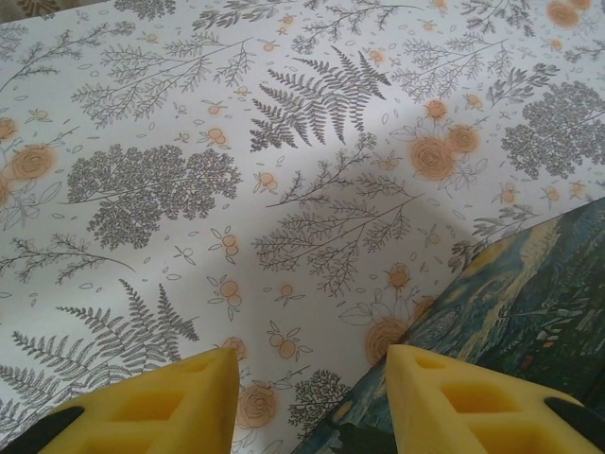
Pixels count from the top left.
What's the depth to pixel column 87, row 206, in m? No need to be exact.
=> About 0.28 metres from the camera.
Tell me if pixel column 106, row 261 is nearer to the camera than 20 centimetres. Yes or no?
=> No
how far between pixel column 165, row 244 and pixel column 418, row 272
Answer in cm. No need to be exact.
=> Estimated: 20 centimetres.
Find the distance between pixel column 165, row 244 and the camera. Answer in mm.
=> It's roughly 278 millimetres from the lens.
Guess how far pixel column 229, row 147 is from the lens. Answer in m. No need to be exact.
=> Pixel column 229, row 147 sits about 0.31 metres away.
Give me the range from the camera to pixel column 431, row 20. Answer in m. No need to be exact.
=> Somewhere near 0.40 metres.
